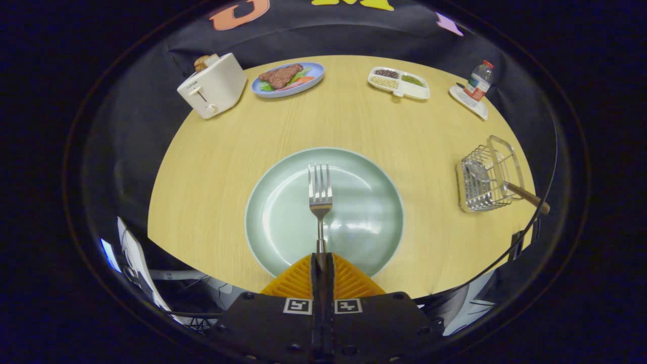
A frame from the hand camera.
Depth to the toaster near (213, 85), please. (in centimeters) The z-distance from the camera to the toaster near (213, 85) is 22.4 centimeters.
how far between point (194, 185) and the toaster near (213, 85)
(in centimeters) The distance of point (194, 185) from the toaster near (213, 85) is about 26.4 centimeters.
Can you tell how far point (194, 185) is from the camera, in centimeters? The camera is separated from point (194, 185) by 25.5 centimeters.
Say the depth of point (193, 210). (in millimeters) Point (193, 210) is at a depth of 233 millimeters.
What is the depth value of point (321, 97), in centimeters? The camera is separated from point (321, 97) by 31.5 centimeters.
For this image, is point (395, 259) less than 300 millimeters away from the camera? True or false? True
